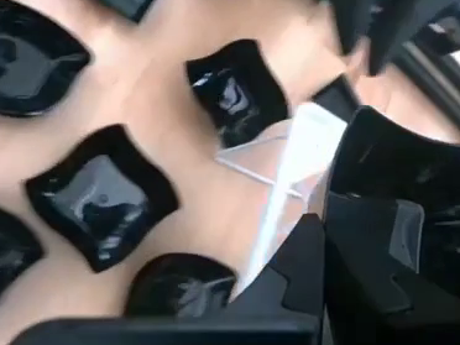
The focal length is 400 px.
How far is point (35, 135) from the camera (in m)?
0.31
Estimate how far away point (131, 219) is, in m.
0.33
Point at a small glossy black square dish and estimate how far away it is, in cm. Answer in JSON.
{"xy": [102, 198], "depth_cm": 32.7}
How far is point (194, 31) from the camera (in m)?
0.39
